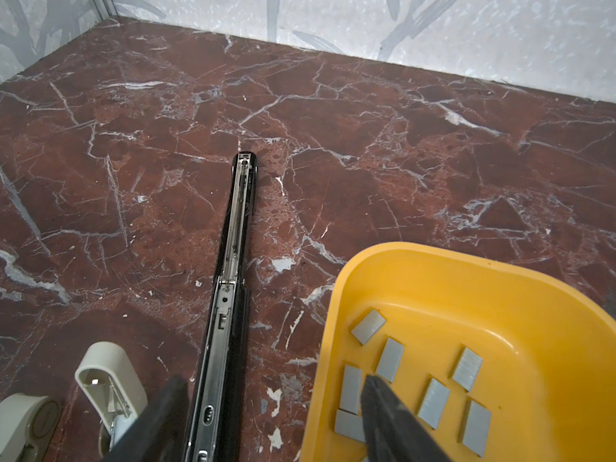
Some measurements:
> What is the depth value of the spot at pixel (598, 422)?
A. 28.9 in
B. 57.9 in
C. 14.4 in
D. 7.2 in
D
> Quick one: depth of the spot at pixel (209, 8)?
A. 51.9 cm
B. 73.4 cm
A
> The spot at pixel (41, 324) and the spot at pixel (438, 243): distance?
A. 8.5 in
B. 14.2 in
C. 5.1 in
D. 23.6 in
B
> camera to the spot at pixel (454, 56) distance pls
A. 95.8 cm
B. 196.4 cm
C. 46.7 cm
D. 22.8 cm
C
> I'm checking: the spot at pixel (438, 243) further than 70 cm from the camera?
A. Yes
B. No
B
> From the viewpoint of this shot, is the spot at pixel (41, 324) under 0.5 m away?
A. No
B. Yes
B
